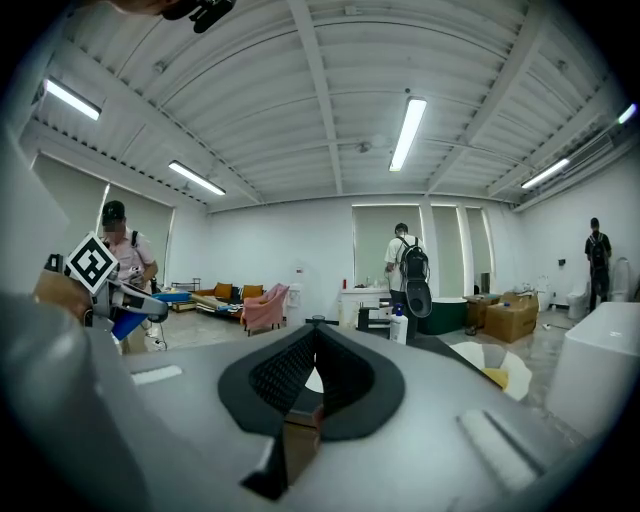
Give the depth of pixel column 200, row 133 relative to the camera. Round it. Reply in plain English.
Pixel column 200, row 133 sits about 1.4 metres away.
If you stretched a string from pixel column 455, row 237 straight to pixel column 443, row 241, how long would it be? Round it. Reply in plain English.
Roughly 0.4 metres.
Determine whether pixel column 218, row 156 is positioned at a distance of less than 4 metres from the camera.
Yes.
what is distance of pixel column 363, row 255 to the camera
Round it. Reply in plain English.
Somewhere near 3.0 metres.
